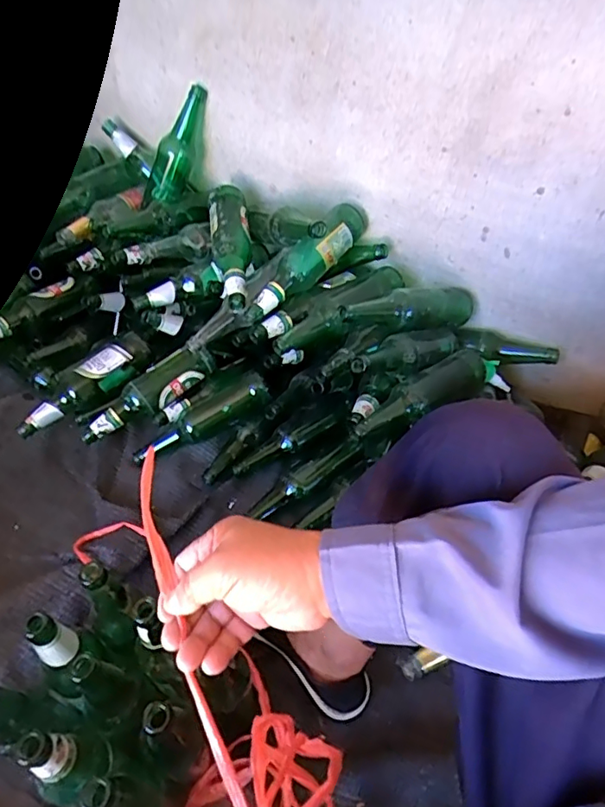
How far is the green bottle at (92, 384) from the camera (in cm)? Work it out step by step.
Edge pixels: (25, 437), (136, 333)
Actual size ≈ 27.1 cm
Apparent size = √((136 - 25)² + (437 - 333)²) = 152 px
Focal length ≈ 540 px
Distance = focal length × actual size / apparent size = 540 × 27.1 / 152 = 96.3 cm
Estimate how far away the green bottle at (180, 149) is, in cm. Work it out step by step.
Edge pixels: (199, 83), (159, 200)
Actual size ≈ 22.6 cm
Apparent size = √((199 - 159)² + (200 - 83)²) = 124 px
Distance = focal length × actual size / apparent size = 540 × 22.6 / 124 = 98.4 cm
